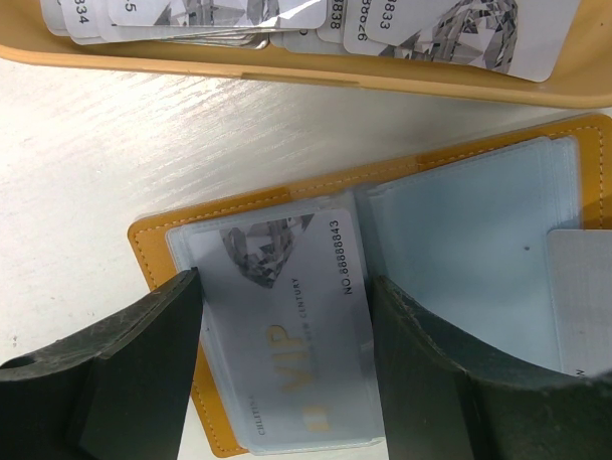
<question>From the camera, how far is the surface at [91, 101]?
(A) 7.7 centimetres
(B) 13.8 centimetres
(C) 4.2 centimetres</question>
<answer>B</answer>
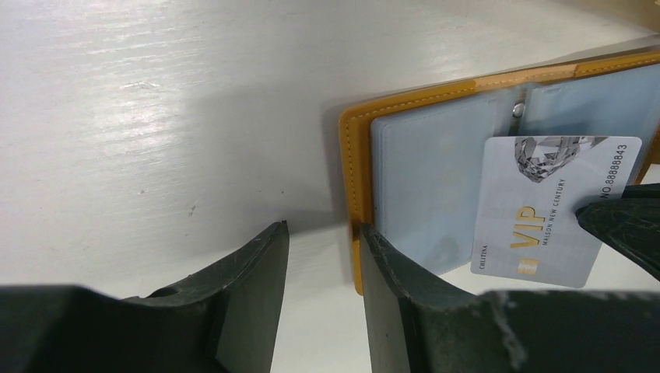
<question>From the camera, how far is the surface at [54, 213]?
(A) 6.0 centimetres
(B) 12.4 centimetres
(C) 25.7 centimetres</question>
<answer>B</answer>
